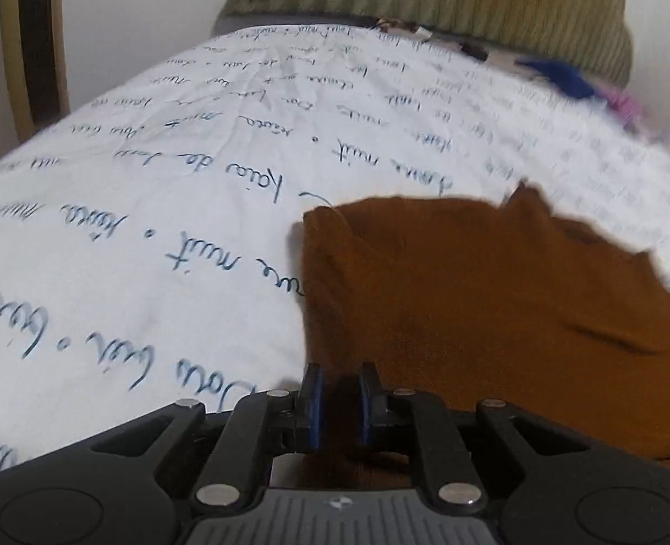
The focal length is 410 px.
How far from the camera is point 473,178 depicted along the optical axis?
0.31 m

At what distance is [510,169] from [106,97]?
401 millimetres

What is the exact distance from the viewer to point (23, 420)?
0.12 metres

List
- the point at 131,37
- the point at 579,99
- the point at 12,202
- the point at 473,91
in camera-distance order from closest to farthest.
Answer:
the point at 12,202 → the point at 473,91 → the point at 131,37 → the point at 579,99

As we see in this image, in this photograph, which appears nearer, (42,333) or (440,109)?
(42,333)

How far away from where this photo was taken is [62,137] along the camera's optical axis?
10.55 inches

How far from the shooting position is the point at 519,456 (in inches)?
2.58

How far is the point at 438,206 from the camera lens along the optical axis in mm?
265

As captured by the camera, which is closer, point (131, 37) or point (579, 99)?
point (131, 37)

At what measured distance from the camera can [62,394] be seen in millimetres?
130

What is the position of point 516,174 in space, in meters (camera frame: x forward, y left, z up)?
(0.341, -0.166, 0.089)

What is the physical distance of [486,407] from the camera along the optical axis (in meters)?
0.09

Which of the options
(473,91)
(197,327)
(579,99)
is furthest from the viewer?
(579,99)

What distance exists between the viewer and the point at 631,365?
0.650 feet

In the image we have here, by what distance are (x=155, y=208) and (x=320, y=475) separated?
0.16m

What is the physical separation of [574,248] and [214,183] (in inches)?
9.93

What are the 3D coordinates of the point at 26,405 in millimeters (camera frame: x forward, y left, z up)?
(121, 122, -52)

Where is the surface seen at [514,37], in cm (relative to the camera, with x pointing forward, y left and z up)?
(120.1, -64.6, 85.1)

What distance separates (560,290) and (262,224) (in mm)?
189

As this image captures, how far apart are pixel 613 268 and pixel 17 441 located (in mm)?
383

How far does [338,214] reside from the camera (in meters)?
0.22

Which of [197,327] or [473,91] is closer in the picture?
[197,327]

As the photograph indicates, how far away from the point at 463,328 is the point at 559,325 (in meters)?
0.07
